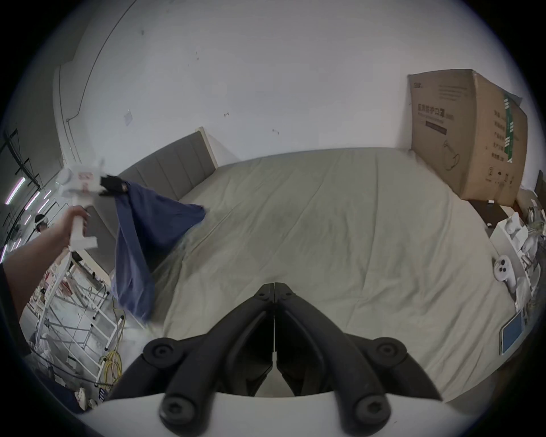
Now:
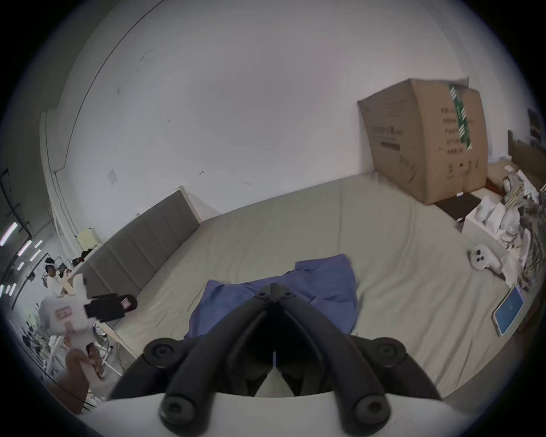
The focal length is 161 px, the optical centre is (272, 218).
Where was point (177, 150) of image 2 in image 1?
[202, 90]
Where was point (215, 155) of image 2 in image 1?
[244, 98]
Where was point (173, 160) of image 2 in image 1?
[196, 100]
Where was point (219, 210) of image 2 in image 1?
[239, 157]
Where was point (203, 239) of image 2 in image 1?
[218, 184]
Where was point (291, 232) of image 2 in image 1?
[321, 187]
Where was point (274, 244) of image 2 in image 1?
[302, 197]
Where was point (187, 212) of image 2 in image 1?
[205, 155]
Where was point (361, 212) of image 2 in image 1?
[399, 184]
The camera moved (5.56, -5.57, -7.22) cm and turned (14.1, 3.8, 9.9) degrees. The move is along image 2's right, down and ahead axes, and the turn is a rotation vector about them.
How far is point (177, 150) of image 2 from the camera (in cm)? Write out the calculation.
Match in image 1: (202, 90)
Lens distortion: too large to triangulate
Depth by eye ≈ 113.5 cm
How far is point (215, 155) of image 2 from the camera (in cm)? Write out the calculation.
Match in image 1: (244, 98)
Lens distortion: too large to triangulate
Depth by eye ≈ 112.4 cm
